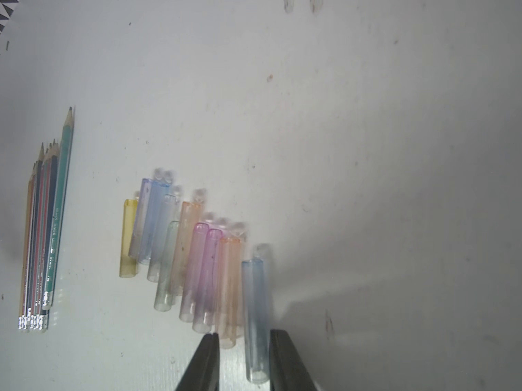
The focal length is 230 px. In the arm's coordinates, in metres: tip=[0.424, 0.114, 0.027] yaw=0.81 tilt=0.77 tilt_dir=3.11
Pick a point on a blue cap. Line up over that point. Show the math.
Blue cap: pixel (255, 313)
Spot straight below the gripper: (247, 335)
Offset right in the image ~ 0.006 m
Offset up in the image ~ 0.011 m
Image right, in the arm's axes = (cos(yaw), sin(yaw)) = (cos(0.81), sin(0.81)) = (0.689, 0.724)
Image up, in the arm's axes = (-sin(yaw), cos(yaw)) = (-0.724, 0.689)
Move = offset right * image right + offset up * image up = 0.006 * (0.689, 0.724) + 0.011 * (-0.724, 0.689) = (-0.004, 0.012) m
New position = tip + move = (0.424, 0.114) + (-0.004, 0.012) = (0.420, 0.126) m
Distance to move = sqrt((-0.004)**2 + 0.012**2) = 0.013 m
Lined up before moving (within 0.02 m)? 0.013 < 0.02, so yes
